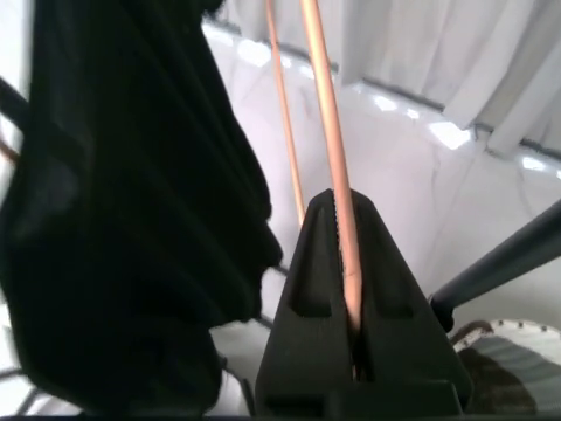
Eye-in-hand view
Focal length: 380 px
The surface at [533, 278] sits 1026 mm from the camera.
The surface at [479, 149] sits 1185 mm from the camera.
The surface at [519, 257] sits 185 mm from the camera.
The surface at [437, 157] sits 1196 mm from the camera.
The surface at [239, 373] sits 1027 mm from the camera.
